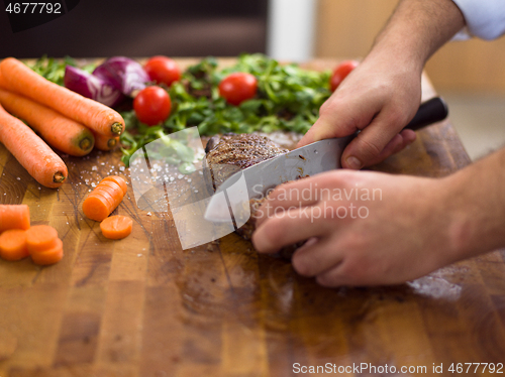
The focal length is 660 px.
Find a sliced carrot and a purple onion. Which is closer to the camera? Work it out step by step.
Sliced carrot: at (104, 199), depth: about 50.7 cm
Purple onion: at (92, 87), depth: about 61.7 cm
Depths: 50.7 < 61.7
Closer to the camera: sliced carrot
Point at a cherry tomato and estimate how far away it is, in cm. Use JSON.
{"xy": [153, 105], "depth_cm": 61.4}
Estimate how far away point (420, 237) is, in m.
0.430
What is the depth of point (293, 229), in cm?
44.0
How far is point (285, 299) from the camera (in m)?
0.459
